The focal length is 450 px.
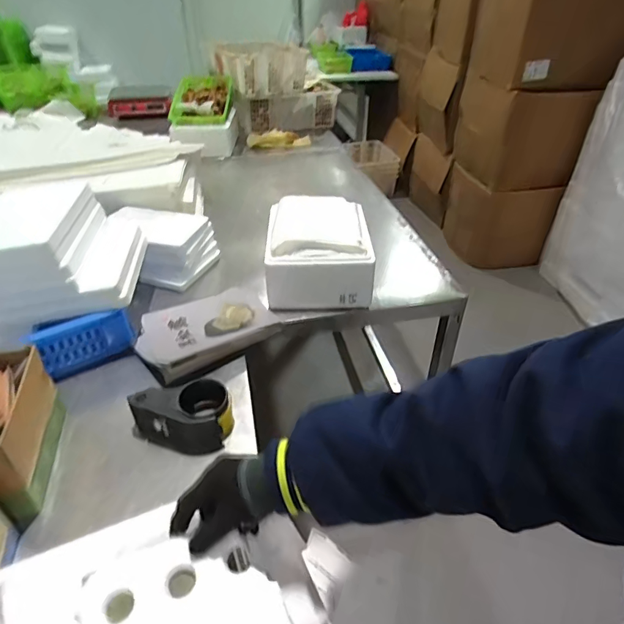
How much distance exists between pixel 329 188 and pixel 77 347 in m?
1.196

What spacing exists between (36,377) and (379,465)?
0.569 meters

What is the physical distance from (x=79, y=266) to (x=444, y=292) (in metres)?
0.743

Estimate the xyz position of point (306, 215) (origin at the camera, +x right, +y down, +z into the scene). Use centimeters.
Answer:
(-1.3, -21.8, 101.4)

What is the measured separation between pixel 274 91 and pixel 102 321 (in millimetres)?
1187

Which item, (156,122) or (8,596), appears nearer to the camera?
(8,596)

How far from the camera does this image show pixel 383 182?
272.9 cm

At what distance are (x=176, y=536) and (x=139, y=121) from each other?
6.529 feet

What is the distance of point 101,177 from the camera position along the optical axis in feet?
3.609

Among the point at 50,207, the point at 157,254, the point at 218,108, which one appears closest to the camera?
the point at 50,207

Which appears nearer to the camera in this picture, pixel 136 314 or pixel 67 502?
pixel 67 502

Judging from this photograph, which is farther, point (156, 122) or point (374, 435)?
point (156, 122)

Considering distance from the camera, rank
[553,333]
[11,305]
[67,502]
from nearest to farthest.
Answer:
[67,502] → [11,305] → [553,333]

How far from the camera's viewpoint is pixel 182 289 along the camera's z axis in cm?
101.7

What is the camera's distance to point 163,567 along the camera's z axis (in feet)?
1.402

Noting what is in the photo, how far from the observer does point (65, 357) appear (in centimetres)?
80.7

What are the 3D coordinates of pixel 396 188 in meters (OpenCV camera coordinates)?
(0.515, -0.755, 2.743)

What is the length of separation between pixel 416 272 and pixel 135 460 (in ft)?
2.728

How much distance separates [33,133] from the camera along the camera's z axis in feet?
4.547

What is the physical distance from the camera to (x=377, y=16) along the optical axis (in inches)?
86.60

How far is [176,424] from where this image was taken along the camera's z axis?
67.3 centimetres

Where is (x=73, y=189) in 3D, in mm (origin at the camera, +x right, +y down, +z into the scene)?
(-468, -241, 879)

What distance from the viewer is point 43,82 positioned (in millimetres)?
1944
